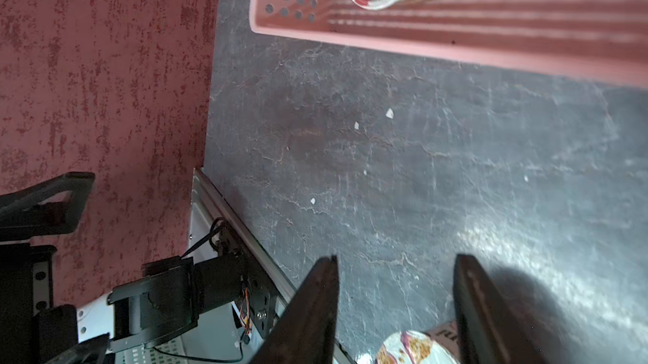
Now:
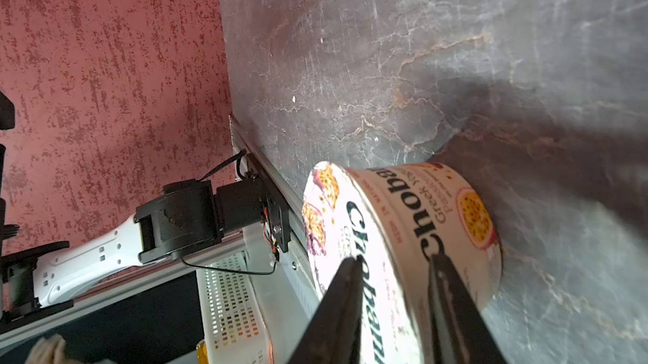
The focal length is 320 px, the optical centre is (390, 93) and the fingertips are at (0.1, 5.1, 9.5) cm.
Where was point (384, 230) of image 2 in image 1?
out of view
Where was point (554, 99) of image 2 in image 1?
[582, 314]
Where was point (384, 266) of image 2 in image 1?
out of view
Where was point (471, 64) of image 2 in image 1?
[521, 265]
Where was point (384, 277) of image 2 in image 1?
out of view
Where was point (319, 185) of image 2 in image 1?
[404, 343]
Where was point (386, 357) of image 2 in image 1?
out of view
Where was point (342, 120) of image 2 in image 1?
[376, 246]
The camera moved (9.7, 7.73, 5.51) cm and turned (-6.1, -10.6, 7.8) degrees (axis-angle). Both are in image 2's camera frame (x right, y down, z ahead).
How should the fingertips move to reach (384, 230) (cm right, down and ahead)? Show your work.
In image 1: out of view, so can't triangulate
Depth ~ 10.8 cm
Right of the camera ~ -0.2 cm
Down from the camera ~ 4.3 cm
Offset = (right, down, depth) - fingertips = (-0.2, 4.3, 10.8) - (0.1, 5.1, 9.5) = (-0.3, -0.8, 1.3) cm
Is that point where the fingertips would close? maybe
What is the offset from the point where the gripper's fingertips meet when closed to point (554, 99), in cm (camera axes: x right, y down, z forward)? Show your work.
In image 1: (582, 314)
Lens distortion: small, but non-square pixels can throw off triangulation
Depth ~ 10.9 cm
Right of the camera = (x - centre x) * depth / focal length = (554 - 390) * 10.9 / 320 = 5.6 cm
Down from the camera = (y - centre y) * depth / focal length = (99 - 93) * 10.9 / 320 = 0.2 cm
Offset = (right, down, depth) - fingertips = (5.6, 0.2, 10.9) - (0.1, 5.1, 9.5) = (5.5, -4.9, 1.4) cm
Is that point where the fingertips would close? no
